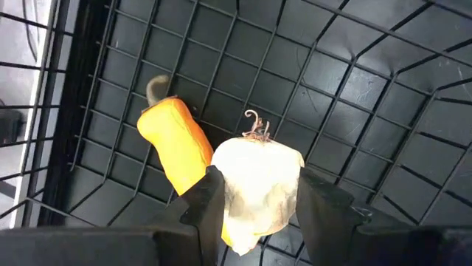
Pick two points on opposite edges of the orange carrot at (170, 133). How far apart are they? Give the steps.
Physical span: about 3.0 cm
Endpoints: (153, 145), (194, 119)
Span in the image = sqrt((194 - 153)^2 + (145 - 119)^2) = 49 px
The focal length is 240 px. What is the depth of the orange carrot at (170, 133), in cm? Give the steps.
Depth = focal length * physical span / span in the image = 240 * 3.0 / 49 = 14.7 cm
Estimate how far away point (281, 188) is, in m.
0.098
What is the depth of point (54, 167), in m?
0.187
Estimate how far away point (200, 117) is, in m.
0.177
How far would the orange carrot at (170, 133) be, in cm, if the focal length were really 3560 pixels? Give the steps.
Depth = focal length * physical span / span in the image = 3560 * 3.0 / 49 = 218.0 cm
